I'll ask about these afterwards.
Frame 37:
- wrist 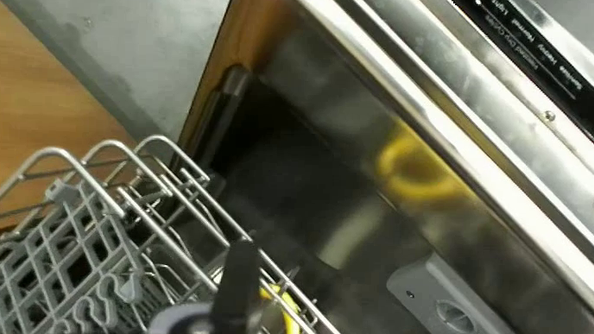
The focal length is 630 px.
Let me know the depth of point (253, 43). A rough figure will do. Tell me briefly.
Somewhere near 0.45 m.
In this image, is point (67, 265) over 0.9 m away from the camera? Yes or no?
No.
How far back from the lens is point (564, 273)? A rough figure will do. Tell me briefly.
Its depth is about 0.36 m.
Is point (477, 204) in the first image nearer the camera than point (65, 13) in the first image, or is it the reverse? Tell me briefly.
Looks like point (477, 204) in the first image.
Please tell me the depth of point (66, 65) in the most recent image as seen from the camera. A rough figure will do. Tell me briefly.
Around 1.16 m.
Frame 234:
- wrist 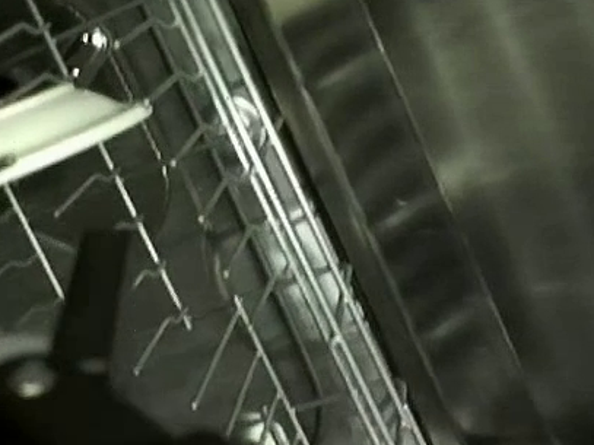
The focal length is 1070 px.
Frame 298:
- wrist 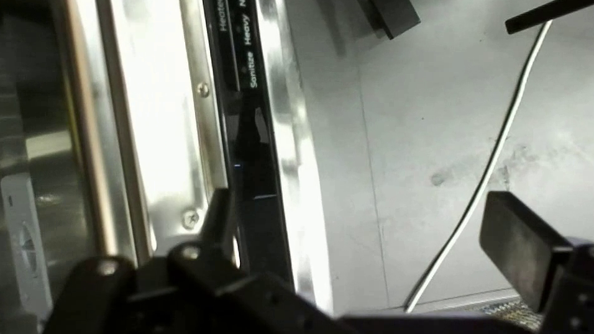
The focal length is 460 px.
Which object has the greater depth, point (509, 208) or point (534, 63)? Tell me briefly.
The more distant is point (534, 63).
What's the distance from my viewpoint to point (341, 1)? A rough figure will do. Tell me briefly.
The depth is 0.94 m.
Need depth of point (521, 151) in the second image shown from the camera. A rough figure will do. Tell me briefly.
0.64 m or so.
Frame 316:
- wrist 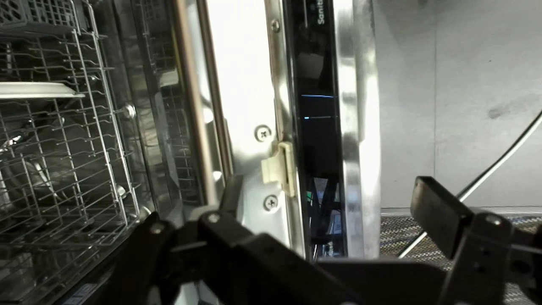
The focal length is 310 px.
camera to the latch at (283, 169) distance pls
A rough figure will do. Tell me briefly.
Close to 0.19 m.
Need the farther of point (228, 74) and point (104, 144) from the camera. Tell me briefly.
Point (104, 144) sits farther back.
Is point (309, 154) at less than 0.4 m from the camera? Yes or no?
Yes.
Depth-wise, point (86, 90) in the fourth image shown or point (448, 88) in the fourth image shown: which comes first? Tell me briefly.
I'd say point (86, 90) in the fourth image shown.
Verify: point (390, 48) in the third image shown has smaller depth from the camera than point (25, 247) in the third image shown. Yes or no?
No.
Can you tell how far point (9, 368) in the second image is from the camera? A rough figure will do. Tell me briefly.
0.11 m.
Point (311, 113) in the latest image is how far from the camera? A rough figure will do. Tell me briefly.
0.18 m.
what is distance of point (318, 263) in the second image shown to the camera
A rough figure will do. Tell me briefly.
Close to 0.68 m.
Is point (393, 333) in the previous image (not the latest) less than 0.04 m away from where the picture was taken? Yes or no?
No.
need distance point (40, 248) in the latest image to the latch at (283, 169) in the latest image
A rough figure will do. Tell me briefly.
Approximately 0.78 m.
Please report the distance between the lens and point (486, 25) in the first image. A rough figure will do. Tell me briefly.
About 0.36 m.
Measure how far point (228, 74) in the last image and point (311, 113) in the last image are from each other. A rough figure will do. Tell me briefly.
That's roughly 0.05 m.
